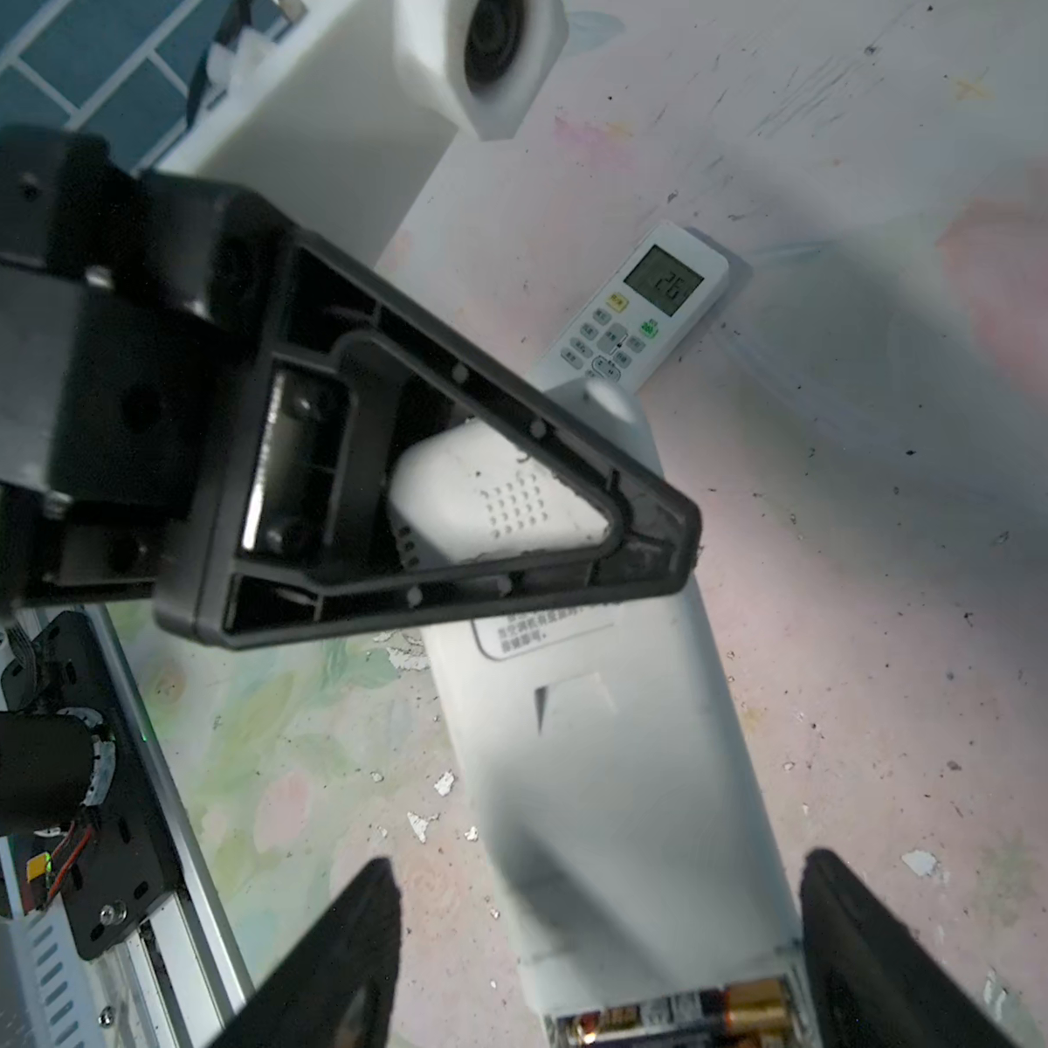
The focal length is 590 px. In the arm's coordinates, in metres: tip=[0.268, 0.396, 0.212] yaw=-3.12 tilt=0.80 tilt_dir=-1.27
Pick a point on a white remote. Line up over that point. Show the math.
White remote: pixel (609, 744)
Where the gripper would land: (590, 883)
Offset right in the image ≈ 0.004 m
Offset up in the image ≈ 0.020 m
Image right, in the arm's axes = (cos(yaw), sin(yaw)) = (cos(-3.12), sin(-3.12)) = (-1.000, -0.022)
Image up, in the arm's axes = (-sin(yaw), cos(yaw)) = (0.022, -1.000)
Move = offset right × image right + offset up × image up = 0.004 × (-1.000, -0.022) + 0.020 × (0.022, -1.000) = (-0.004, -0.020) m
Goal = tip + move = (0.268, 0.396) + (-0.004, -0.020) = (0.264, 0.376) m
Length of the move = √((-0.004)² + (-0.020)²) = 0.02040 m
Lined up to begin with (within 0.02 m)? 0.02040 ≥ 0.02, so no
